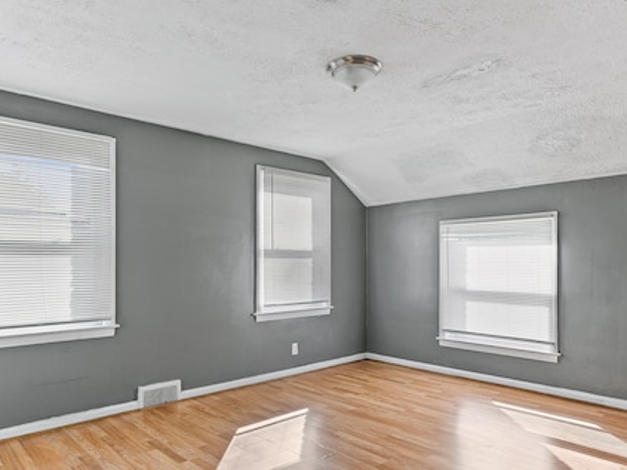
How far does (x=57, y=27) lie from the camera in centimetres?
253

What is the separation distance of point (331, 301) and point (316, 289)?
0.32 meters

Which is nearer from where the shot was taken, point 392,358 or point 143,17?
point 143,17

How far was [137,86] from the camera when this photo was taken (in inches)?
132

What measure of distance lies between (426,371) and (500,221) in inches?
75.6

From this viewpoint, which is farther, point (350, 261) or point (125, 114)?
point (350, 261)

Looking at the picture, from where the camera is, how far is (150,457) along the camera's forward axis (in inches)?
115

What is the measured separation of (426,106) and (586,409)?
2926 millimetres

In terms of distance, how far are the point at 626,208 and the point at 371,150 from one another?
96.2 inches

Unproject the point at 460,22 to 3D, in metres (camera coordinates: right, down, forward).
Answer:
(0.75, -1.08, 2.39)

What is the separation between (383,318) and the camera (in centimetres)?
585

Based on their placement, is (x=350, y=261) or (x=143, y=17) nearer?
(x=143, y=17)

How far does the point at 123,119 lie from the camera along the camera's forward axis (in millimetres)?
4041

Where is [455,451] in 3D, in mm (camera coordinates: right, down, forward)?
(955, 1451, 2940)

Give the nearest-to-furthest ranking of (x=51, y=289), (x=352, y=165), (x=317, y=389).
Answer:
(x=51, y=289)
(x=317, y=389)
(x=352, y=165)

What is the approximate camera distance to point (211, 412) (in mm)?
3801

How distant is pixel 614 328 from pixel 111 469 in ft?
13.6

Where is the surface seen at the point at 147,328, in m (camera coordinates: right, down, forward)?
(-1.46, 0.83, 4.03)

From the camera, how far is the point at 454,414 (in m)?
3.70

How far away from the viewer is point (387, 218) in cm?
587

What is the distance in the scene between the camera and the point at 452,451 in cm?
294

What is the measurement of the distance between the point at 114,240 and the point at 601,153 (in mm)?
4173

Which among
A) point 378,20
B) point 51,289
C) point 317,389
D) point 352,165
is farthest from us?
point 352,165
